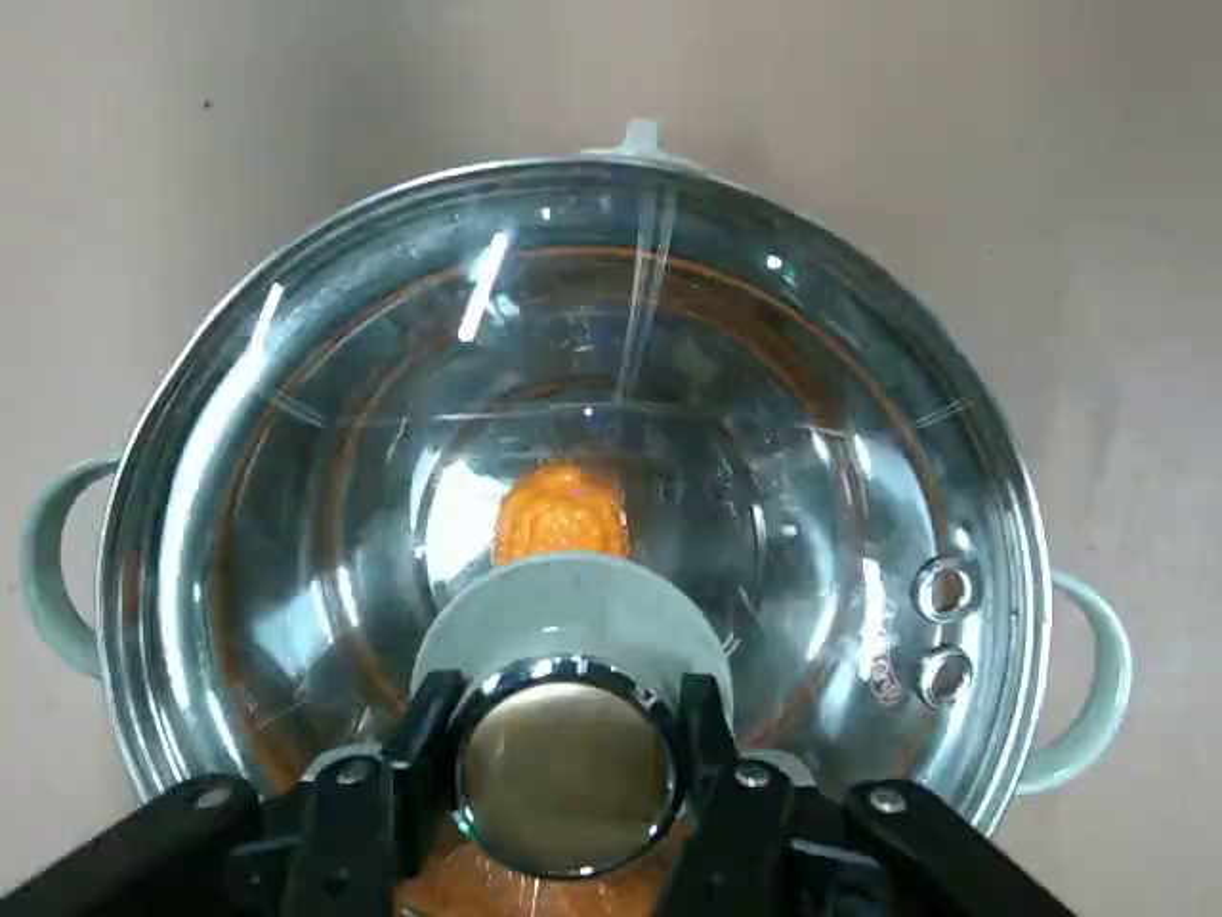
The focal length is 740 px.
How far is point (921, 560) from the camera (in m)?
0.20
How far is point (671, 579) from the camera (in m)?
0.22
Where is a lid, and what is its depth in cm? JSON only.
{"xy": [631, 323], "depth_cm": 20.4}
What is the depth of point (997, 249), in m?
0.30
